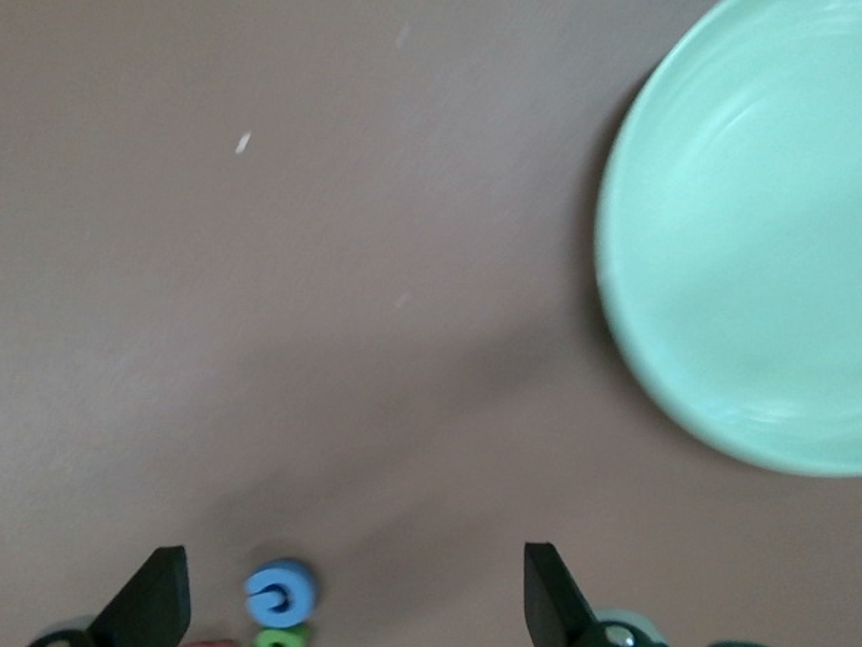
Question: Is the green plate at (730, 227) located on the left relative to the gripper in this image? Answer in JSON.
Answer: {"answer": false}

Question: distance camera the green plate
Answer in metres. Answer in JSON.
Answer: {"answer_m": 0.239}

